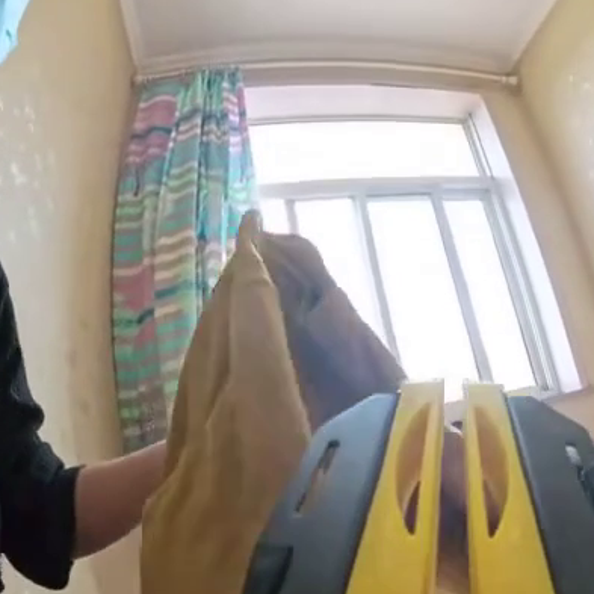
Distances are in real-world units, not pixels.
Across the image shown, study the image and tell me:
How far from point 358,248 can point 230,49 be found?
171.8 centimetres

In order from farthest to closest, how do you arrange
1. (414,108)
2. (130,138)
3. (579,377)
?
(414,108), (130,138), (579,377)

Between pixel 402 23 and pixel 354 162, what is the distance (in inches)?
43.83

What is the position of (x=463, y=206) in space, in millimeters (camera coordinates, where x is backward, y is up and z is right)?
(-2809, 674, 1121)

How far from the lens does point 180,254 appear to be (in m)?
1.97

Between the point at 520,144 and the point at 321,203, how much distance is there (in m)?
1.50

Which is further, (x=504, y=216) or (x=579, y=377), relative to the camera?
(x=504, y=216)

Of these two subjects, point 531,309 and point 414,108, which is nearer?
point 531,309

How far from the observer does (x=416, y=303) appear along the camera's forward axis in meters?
2.48

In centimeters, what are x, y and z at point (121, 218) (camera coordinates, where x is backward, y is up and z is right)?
(-227.2, 43.9, -95.3)

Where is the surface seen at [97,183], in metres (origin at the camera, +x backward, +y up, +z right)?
(-2.079, 0.585, -1.018)

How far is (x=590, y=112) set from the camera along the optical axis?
2165 millimetres

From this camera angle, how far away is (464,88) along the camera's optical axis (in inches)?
113.88

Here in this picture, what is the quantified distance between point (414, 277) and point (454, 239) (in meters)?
0.42

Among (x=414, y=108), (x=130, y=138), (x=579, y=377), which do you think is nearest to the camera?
(x=579, y=377)

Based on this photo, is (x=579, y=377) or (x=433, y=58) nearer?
(x=579, y=377)

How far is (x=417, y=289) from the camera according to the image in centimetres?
251.3

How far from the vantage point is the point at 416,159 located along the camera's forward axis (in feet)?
9.74

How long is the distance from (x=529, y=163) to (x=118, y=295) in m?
2.69

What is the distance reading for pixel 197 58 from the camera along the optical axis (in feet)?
9.13

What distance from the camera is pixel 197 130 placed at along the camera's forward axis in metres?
2.35

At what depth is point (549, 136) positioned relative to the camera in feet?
8.57

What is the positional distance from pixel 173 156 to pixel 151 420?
52.94 inches
